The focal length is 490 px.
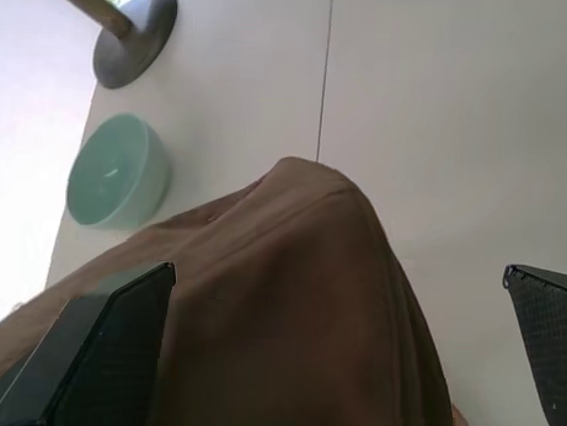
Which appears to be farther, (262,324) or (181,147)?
(181,147)

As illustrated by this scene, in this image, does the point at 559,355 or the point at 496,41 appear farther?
the point at 496,41

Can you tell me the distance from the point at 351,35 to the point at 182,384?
41.9 centimetres

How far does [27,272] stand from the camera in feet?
2.305

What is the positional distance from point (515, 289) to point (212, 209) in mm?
94

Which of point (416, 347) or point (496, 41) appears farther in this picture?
point (496, 41)

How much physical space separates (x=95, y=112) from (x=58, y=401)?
2.235 ft

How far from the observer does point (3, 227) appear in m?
0.684

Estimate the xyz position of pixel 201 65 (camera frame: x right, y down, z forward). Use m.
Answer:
(-0.096, -0.171, 0.575)

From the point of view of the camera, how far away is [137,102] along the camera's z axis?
0.628 m

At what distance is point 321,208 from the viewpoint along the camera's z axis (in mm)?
120

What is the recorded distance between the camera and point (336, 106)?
43.2 cm

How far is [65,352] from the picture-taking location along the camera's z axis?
66 mm

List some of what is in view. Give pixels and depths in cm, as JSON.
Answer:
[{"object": "cap", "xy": [295, 363], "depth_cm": 10.1}]

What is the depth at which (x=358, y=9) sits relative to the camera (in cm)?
46.0

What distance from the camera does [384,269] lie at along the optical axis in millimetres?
107

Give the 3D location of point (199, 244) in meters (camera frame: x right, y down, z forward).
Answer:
(-0.023, 0.009, 0.131)
